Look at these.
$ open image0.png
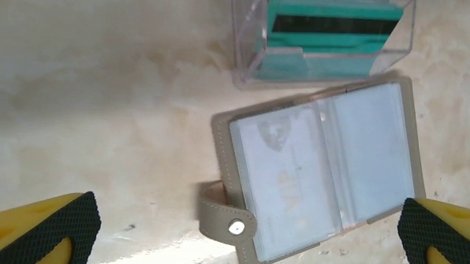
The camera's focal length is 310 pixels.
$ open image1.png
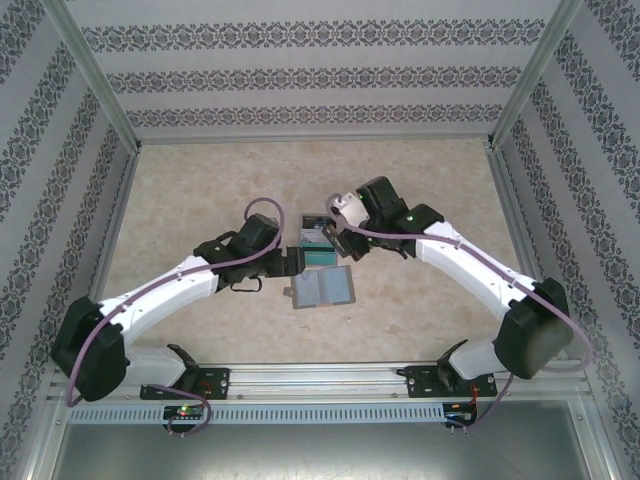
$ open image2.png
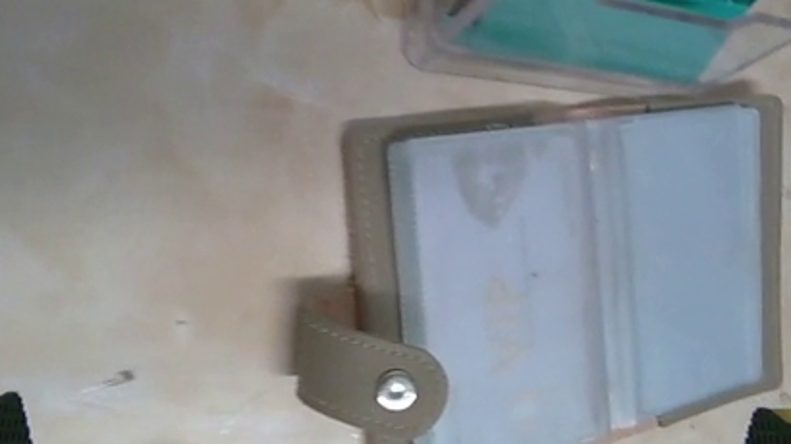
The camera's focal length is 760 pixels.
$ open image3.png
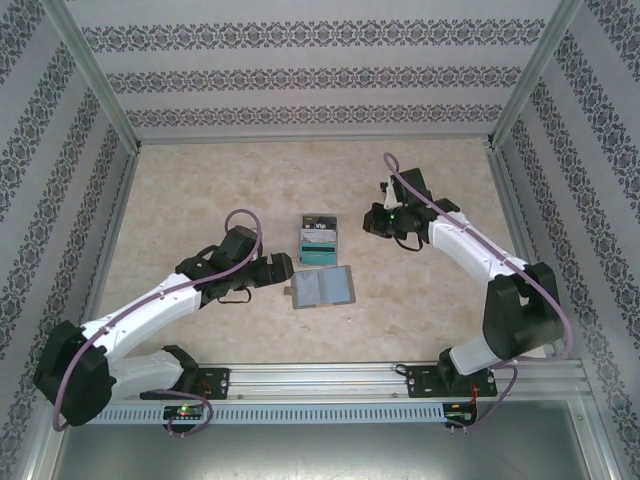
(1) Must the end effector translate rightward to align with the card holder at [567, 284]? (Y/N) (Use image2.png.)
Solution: Y
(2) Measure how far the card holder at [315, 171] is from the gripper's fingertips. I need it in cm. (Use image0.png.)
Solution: roughly 13 centimeters
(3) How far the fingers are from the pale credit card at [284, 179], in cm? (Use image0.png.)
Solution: roughly 11 centimeters
